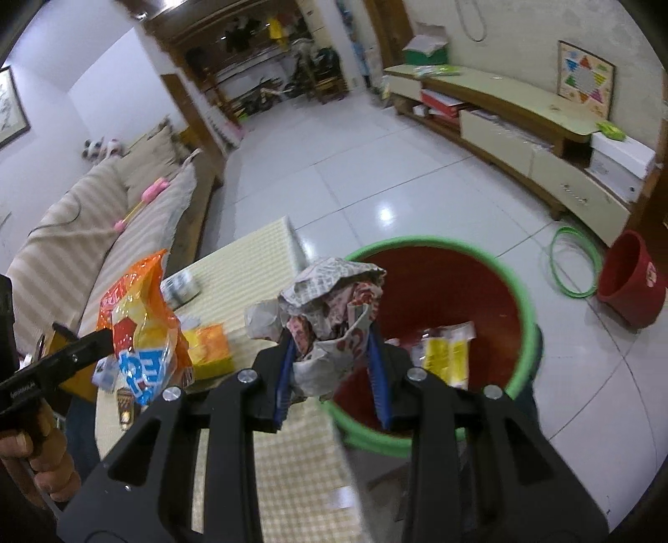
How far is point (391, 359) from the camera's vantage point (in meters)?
0.088

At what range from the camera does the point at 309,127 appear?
7.238 ft

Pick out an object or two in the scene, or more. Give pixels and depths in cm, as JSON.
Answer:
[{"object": "checked table", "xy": [300, 472], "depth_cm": 19.1}]

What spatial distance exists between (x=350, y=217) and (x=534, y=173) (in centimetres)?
84.7

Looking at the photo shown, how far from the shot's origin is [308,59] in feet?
7.610

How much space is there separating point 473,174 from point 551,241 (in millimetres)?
521

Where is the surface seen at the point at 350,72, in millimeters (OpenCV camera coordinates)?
(214, -2267, 2447)

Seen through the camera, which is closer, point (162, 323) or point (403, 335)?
point (162, 323)

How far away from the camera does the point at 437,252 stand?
30.3 centimetres

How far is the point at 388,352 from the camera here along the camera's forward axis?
0.091 meters

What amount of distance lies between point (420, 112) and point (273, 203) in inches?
44.51

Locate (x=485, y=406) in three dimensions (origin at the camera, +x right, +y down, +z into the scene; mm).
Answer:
(46, 43, 58)

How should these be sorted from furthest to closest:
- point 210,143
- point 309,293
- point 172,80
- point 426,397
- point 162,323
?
point 210,143 → point 172,80 → point 162,323 → point 309,293 → point 426,397

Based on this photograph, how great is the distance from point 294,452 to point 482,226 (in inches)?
37.55

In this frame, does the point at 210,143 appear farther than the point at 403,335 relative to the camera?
Yes

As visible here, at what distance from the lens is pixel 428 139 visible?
4.554ft

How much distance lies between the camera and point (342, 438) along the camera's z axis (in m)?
0.208

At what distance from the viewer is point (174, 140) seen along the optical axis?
1.444m
